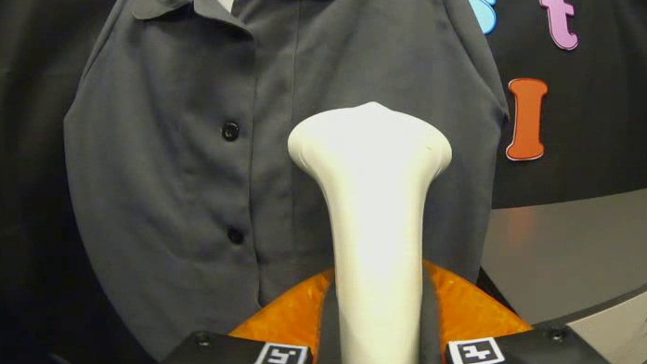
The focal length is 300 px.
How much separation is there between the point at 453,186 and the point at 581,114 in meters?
1.14

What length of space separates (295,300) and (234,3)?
0.944 ft

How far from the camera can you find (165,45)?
0.800 feet

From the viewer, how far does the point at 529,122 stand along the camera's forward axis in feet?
2.92

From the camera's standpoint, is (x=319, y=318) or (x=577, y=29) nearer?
(x=319, y=318)

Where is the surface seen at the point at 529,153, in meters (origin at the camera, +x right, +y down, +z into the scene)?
(0.743, -0.098, 0.919)

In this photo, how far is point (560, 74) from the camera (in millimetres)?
830

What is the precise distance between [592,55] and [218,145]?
1422 mm

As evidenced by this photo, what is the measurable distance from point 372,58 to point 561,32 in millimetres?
1177

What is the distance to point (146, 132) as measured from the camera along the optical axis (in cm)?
25.7

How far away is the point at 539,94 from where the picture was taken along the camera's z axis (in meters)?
0.86

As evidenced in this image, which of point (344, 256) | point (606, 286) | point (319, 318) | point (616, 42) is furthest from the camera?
point (616, 42)

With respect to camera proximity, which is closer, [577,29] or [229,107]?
[229,107]

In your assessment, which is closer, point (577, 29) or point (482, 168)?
point (482, 168)

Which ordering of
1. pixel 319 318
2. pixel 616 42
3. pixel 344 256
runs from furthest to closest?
pixel 616 42 → pixel 344 256 → pixel 319 318

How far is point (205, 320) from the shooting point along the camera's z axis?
10.53 inches

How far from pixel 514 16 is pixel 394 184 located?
1.17m

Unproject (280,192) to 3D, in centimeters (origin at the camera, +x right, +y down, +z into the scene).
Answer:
(-3.6, 1.1, 25.5)

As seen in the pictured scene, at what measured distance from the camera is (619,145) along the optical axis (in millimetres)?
847

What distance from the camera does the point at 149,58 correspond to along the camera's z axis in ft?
0.81

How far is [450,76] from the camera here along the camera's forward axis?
0.23 metres

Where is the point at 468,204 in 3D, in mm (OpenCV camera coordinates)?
(114, 24, 222)

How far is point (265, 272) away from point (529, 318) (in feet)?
0.77
